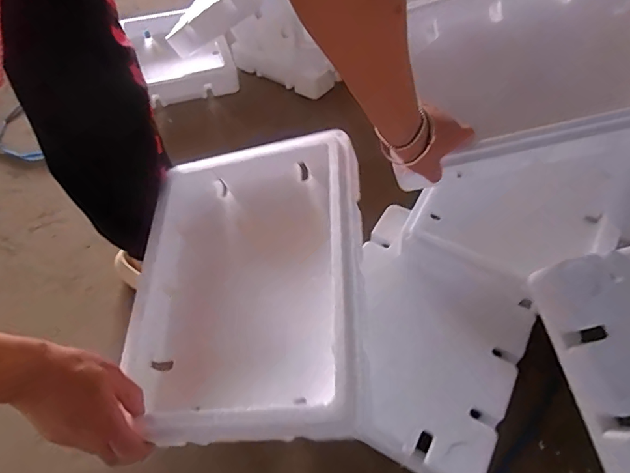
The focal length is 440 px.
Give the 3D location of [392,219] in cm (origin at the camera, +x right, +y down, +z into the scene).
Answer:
(12.7, -2.7, 72.1)

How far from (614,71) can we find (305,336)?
514 mm

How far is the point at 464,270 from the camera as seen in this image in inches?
23.52

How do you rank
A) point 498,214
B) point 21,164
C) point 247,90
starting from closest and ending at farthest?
point 498,214
point 21,164
point 247,90

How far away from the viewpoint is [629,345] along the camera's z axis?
1.607ft

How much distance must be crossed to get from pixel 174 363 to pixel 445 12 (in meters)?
0.60

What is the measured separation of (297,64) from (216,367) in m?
0.71

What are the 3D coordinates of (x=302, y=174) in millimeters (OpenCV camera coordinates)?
(-16, -82, 590)

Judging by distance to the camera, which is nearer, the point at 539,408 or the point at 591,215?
the point at 539,408

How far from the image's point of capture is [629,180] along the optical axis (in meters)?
0.64

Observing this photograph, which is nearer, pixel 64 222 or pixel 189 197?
pixel 189 197

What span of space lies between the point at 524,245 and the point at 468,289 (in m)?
0.20

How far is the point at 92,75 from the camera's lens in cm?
51.0

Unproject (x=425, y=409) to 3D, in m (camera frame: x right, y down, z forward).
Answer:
(0.134, 0.209, 0.535)

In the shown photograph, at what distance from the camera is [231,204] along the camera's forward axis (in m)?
0.60

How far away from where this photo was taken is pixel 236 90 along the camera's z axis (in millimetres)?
1033

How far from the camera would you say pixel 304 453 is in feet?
1.88

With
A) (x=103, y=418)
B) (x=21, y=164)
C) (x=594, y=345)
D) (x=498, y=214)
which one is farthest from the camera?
(x=21, y=164)

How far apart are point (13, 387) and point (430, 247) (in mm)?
497

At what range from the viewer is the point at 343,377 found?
0.40m

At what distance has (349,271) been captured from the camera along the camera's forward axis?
1.480 feet

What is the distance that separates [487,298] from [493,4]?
41.1 cm

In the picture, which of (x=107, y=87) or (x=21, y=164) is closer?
(x=107, y=87)
